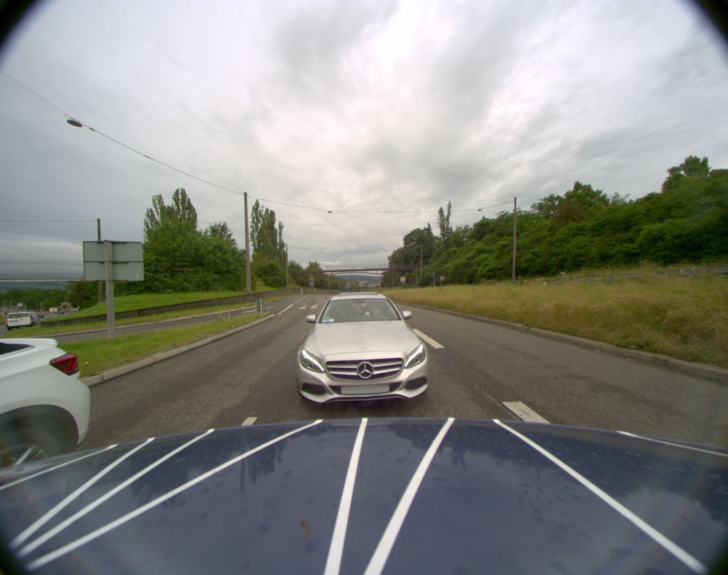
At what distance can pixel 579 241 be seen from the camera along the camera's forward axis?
88.3 ft

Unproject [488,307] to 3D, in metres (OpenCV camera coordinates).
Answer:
(5.16, 0.72, 10.75)

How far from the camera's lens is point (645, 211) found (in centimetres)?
2299

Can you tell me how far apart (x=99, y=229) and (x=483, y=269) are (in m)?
51.3

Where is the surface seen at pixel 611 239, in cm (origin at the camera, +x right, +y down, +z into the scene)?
(2290, -468, 2374)

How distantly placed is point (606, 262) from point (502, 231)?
100 ft

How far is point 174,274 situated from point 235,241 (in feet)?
28.8

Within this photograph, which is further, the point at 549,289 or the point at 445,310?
the point at 445,310

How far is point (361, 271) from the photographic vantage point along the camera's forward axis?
76.9 metres

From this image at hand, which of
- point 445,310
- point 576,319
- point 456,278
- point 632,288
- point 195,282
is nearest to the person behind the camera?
point 576,319

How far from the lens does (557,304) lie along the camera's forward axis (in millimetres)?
7978

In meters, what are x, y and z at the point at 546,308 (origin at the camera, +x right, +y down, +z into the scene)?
(5.77, 0.59, 8.15)

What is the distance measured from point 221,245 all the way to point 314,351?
1233 inches

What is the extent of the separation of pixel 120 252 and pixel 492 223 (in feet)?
220

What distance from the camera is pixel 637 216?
23.5m

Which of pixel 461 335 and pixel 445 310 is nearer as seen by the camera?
pixel 461 335

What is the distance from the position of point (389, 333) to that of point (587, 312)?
248 inches

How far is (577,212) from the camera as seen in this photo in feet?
105

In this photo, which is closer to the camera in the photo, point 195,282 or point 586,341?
point 586,341

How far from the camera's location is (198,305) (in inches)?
836

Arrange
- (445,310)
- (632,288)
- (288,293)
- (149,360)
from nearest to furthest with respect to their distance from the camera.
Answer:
(149,360), (632,288), (445,310), (288,293)

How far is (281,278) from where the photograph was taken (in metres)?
50.2

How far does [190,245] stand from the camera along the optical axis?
29.5 meters
